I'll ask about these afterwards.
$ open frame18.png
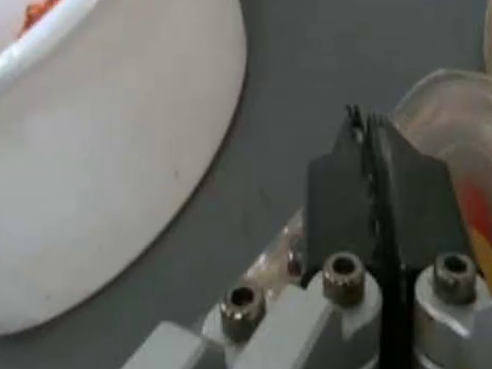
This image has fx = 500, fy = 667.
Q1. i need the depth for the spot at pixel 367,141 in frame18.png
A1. 126 mm or so.

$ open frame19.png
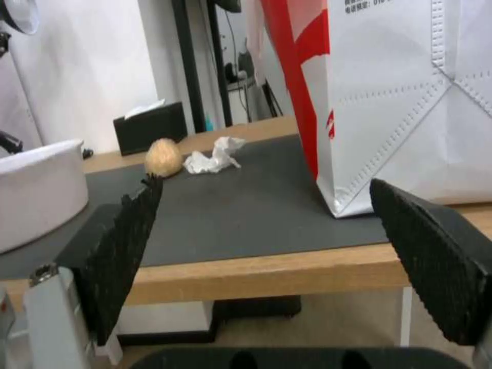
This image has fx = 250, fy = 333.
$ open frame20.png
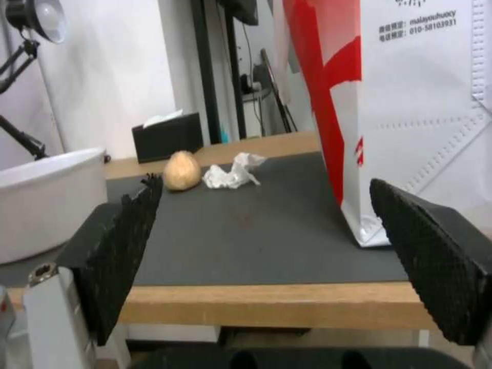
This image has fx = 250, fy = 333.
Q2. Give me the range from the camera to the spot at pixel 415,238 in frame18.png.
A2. Somewhere near 96 mm.

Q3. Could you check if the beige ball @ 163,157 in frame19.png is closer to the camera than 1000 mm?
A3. yes

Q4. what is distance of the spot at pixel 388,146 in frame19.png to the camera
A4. About 246 mm.

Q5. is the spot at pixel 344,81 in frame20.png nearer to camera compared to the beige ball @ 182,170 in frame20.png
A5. yes

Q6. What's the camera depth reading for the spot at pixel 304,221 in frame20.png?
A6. About 344 mm.

